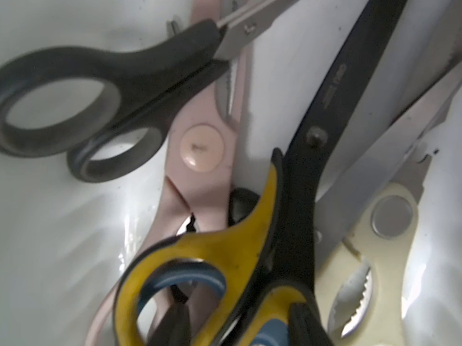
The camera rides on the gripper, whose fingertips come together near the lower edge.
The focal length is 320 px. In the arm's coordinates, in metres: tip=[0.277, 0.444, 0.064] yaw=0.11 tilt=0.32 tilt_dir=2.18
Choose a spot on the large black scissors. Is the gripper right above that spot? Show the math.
Large black scissors: at (153, 79)
Going straight down, the gripper lands at: (223, 331)
Offset right in the image ≈ -0.022 m
Offset up in the image ≈ 0.070 m
Image right, in the arm's axes = (cos(yaw), sin(yaw)) = (cos(0.11), sin(0.11)) = (0.994, 0.110)
Image up, in the arm's axes = (-sin(yaw), cos(yaw)) = (-0.110, 0.994)
Move = offset right × image right + offset up × image up = -0.022 × (0.994, 0.110) + 0.070 × (-0.110, 0.994) = (-0.030, 0.067) m
Goal = tip + move = (0.277, 0.444) + (-0.030, 0.067) = (0.247, 0.511) m
Length of the move = √((-0.030)² + 0.067²) = 0.073 m
Lined up (within 0.02 m)? 0.073 ≥ 0.02, so no
